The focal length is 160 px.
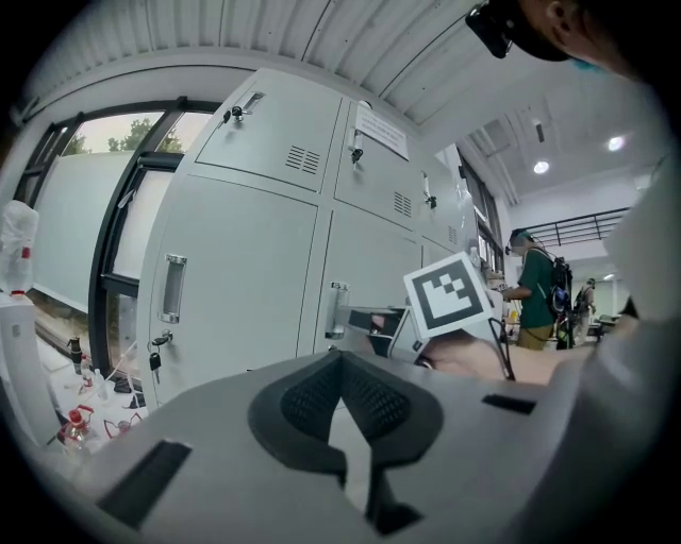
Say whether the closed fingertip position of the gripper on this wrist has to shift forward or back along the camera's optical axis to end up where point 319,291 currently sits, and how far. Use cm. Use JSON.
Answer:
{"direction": "forward", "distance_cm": 18.8}

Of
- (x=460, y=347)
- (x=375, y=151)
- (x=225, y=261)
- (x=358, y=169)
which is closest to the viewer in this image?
(x=460, y=347)

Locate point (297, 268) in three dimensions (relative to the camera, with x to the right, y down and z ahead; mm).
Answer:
(-76, -7, 283)

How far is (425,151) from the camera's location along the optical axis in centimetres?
53.3

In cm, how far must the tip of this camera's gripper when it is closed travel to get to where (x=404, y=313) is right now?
6.7

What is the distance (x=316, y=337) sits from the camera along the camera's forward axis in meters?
0.29

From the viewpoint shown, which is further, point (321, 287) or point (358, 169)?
point (358, 169)

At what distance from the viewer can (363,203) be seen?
1.183ft

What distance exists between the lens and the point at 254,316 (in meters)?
0.24

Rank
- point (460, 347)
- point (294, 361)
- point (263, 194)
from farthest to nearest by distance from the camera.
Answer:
point (263, 194) → point (460, 347) → point (294, 361)

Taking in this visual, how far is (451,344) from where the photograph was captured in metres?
0.13

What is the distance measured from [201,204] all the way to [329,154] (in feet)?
0.96

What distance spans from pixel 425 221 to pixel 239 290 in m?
0.53

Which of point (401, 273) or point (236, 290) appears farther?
point (401, 273)

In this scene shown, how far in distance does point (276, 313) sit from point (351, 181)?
0.33m

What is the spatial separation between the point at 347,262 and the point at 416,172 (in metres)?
0.44

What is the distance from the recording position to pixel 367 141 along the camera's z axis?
39.1 cm

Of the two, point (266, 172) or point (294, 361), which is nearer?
point (294, 361)

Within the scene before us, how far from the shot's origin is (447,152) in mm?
1693

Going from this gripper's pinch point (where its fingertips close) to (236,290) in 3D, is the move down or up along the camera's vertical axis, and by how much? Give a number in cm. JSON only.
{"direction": "up", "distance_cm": 2.3}

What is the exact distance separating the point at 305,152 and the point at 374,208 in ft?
0.68

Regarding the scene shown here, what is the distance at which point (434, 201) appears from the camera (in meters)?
0.45

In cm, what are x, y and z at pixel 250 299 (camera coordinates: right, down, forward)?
(-14.7, 4.4, 24.4)

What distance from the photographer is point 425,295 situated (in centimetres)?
13.9

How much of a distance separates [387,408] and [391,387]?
0.01 meters

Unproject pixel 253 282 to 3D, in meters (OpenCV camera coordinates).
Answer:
(-0.143, 0.016, 0.249)

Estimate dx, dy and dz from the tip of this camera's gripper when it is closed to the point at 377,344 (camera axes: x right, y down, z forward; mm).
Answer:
(46, 51, 107)
